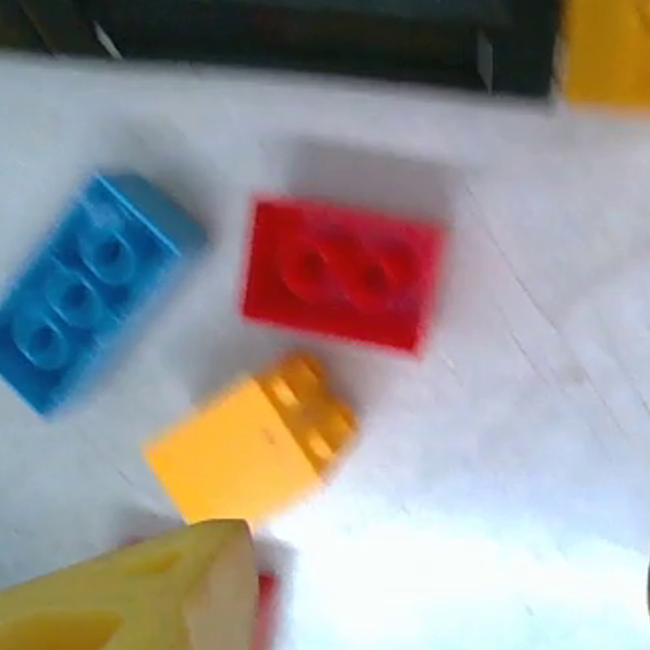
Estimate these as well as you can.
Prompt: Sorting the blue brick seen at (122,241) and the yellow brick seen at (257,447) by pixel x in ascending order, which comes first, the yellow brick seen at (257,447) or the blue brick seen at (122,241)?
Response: the blue brick

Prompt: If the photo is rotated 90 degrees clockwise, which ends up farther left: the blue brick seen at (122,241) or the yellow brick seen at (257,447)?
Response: the yellow brick

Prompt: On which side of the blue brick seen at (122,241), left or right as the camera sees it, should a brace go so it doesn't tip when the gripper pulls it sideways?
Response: right

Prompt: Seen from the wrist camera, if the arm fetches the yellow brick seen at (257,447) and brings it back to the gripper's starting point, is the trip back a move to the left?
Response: no

